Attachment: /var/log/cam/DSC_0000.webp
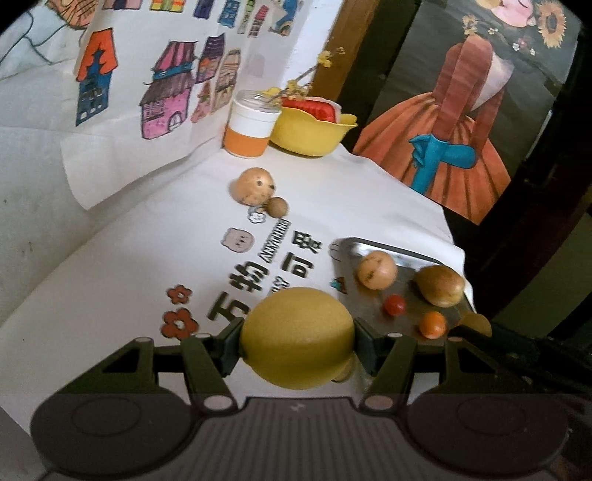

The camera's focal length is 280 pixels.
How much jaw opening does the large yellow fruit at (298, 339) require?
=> 2.1 in
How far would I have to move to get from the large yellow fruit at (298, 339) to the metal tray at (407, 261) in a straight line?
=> 12.0 in
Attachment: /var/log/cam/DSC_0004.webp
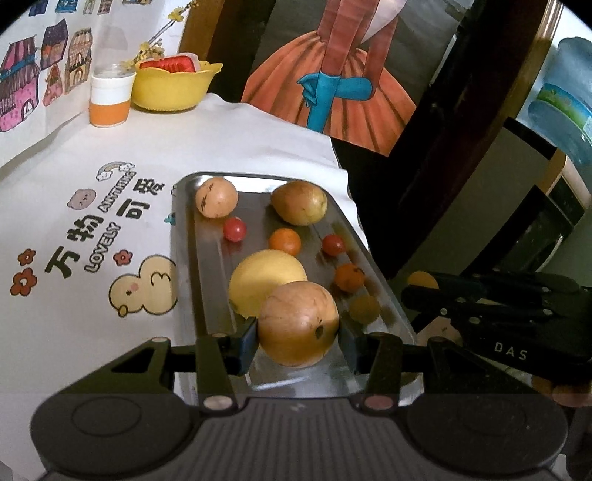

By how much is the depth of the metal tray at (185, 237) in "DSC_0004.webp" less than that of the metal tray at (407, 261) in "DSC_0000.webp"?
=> 5.2 in
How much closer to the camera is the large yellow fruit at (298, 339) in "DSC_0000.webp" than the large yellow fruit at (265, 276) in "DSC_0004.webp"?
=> 3.0 in
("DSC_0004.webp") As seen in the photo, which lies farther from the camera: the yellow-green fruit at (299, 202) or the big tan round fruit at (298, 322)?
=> the yellow-green fruit
